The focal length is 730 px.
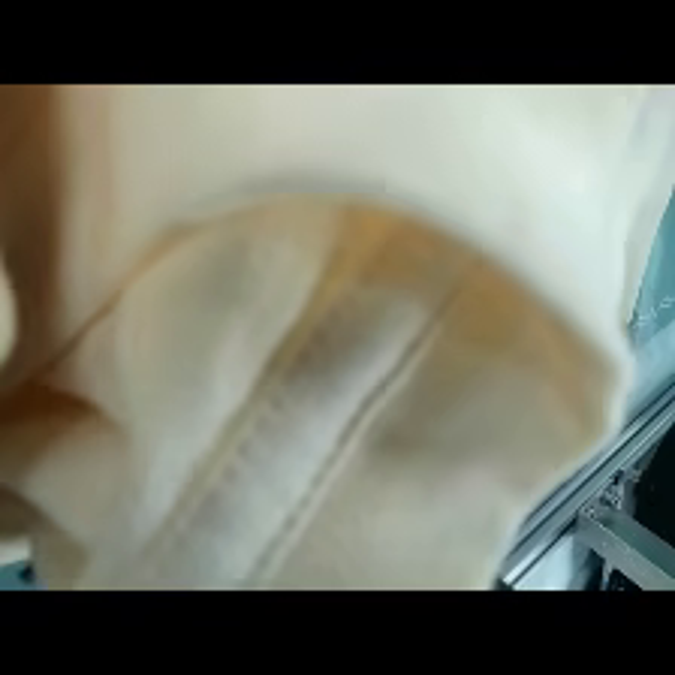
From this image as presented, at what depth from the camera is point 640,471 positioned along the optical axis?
45.7cm

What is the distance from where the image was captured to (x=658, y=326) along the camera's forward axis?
0.444 m

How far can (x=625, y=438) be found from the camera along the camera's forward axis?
1.463 feet

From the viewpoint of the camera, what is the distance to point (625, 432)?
1.465 ft

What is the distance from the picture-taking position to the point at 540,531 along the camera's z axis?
1.291 ft

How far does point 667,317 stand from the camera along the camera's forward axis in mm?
450

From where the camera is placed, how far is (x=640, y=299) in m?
0.415
